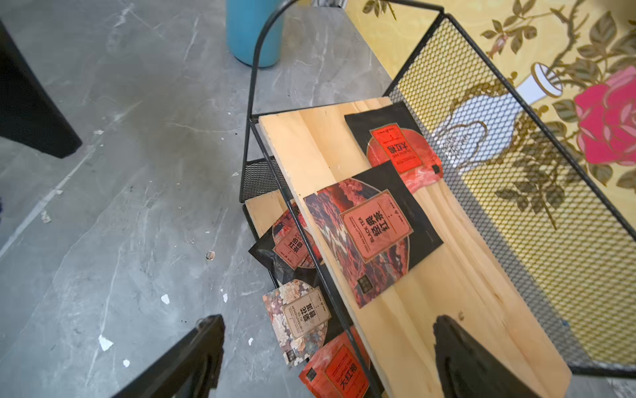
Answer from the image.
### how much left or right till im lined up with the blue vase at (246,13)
left 12.7 centimetres

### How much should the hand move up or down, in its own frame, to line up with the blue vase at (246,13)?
up 17.7 centimetres

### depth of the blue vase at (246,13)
about 34.9 centimetres

